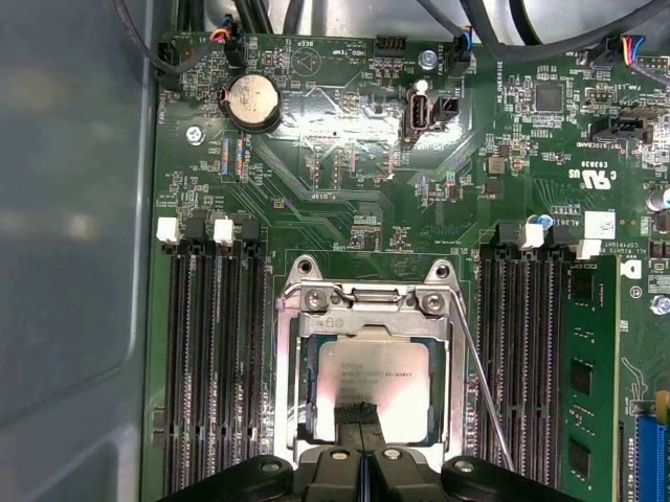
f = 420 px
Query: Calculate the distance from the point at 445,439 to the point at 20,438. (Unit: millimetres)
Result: 139
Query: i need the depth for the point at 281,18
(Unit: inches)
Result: 7.3
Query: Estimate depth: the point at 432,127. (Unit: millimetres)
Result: 172
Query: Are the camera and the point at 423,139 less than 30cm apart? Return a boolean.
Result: True
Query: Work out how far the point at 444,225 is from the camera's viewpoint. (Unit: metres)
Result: 0.170
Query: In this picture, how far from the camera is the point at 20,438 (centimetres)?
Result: 10.1
